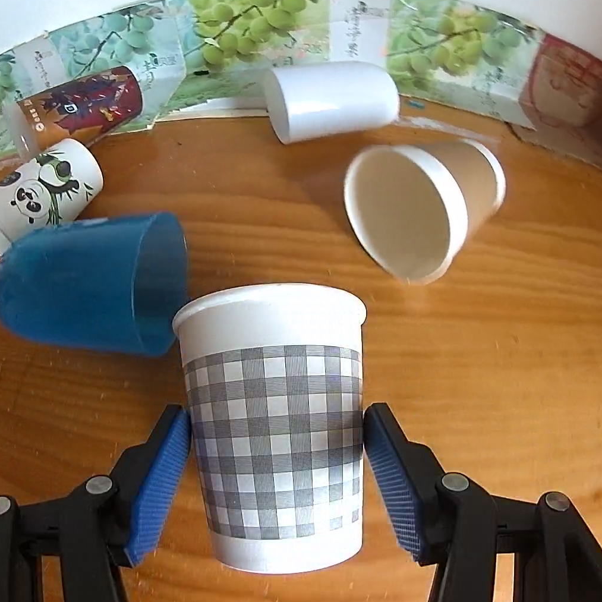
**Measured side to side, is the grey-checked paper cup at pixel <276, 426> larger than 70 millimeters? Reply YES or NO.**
NO

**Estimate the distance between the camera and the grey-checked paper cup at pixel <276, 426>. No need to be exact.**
97 millimeters

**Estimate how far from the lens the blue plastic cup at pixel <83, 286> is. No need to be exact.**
143 millimeters

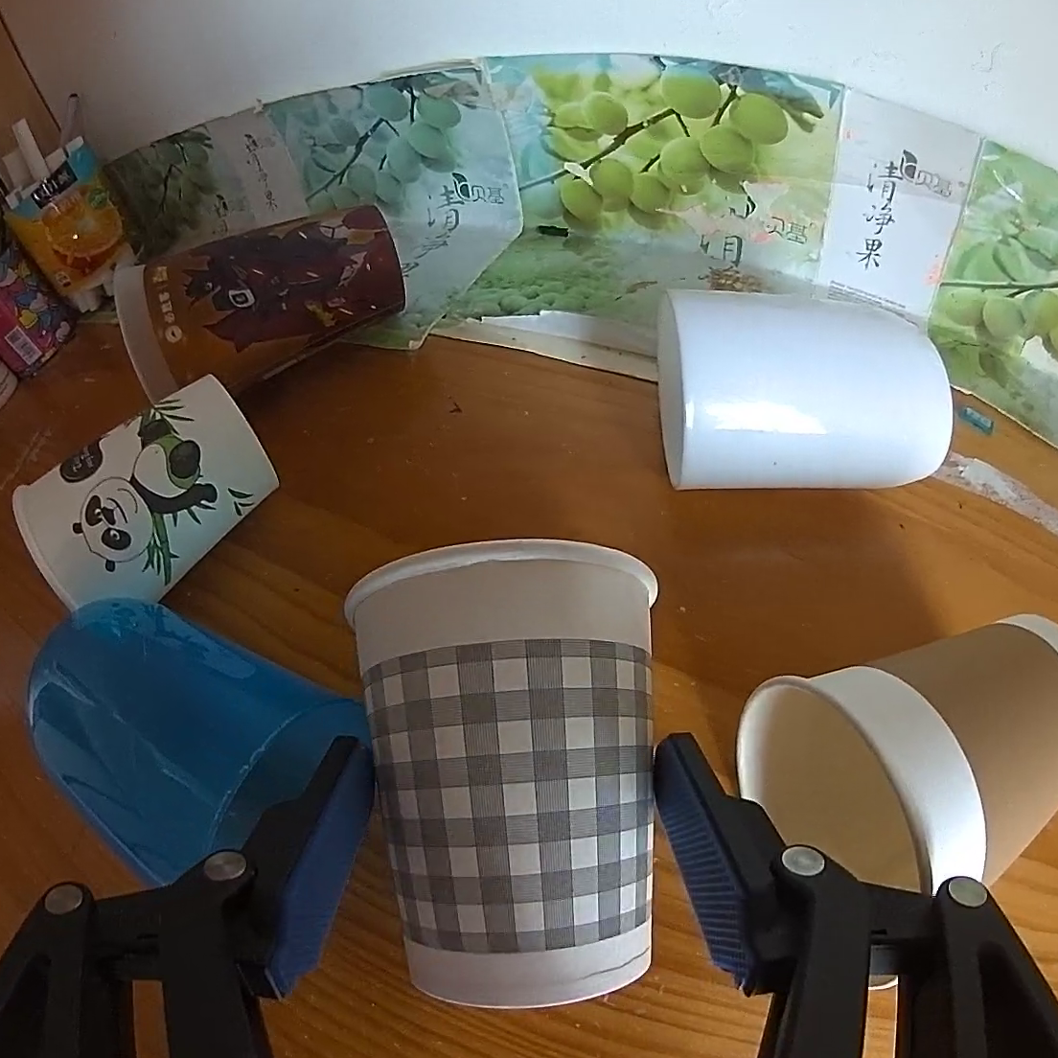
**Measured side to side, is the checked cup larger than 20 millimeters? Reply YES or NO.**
YES

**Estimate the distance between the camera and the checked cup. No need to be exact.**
97 millimeters

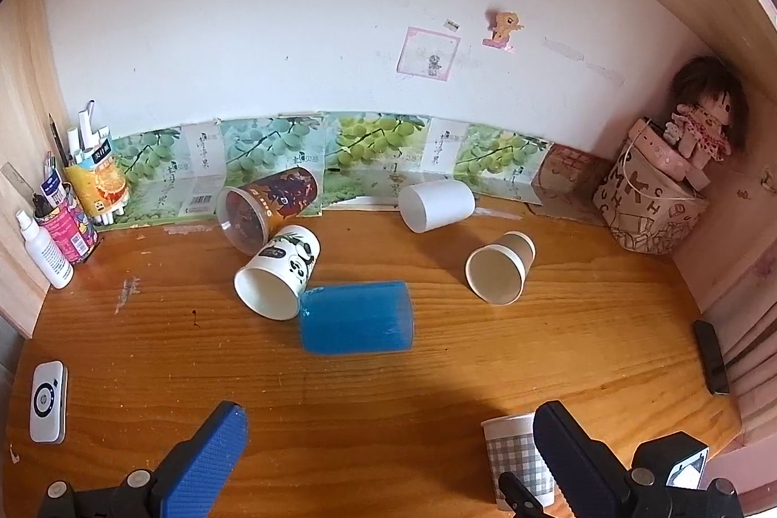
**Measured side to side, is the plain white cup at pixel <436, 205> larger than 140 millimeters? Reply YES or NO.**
NO

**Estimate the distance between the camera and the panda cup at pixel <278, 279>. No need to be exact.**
317 millimeters

